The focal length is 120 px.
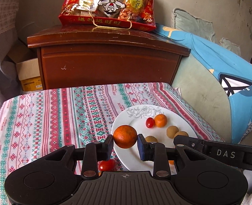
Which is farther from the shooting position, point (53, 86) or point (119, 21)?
point (119, 21)

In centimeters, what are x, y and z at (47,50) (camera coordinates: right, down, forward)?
(-19.4, -13.1, 24.6)

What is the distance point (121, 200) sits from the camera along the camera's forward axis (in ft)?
0.133

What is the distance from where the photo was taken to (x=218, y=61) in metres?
0.274

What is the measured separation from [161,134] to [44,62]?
13.41 inches

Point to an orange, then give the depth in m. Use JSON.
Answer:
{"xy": [125, 136], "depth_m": 0.141}

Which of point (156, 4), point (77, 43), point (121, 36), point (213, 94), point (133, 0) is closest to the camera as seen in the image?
point (77, 43)

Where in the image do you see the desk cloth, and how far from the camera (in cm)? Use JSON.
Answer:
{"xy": [42, 112], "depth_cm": 24.9}

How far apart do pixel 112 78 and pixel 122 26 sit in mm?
263

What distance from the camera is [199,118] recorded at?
1.057 ft

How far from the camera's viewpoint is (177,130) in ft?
0.828

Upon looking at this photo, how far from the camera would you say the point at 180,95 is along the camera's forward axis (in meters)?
0.431

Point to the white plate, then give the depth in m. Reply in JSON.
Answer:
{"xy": [126, 157], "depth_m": 0.198}

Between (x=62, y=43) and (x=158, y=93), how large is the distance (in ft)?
1.051

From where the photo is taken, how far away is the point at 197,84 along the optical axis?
360 mm

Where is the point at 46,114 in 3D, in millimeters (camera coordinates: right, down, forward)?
(-186, 27, 247)

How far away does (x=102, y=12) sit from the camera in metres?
0.382

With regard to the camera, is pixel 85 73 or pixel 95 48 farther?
pixel 85 73

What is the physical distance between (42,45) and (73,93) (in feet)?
0.499

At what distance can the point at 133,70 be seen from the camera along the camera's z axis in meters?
0.371

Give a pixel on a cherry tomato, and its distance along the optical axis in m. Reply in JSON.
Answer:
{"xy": [106, 165], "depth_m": 0.178}
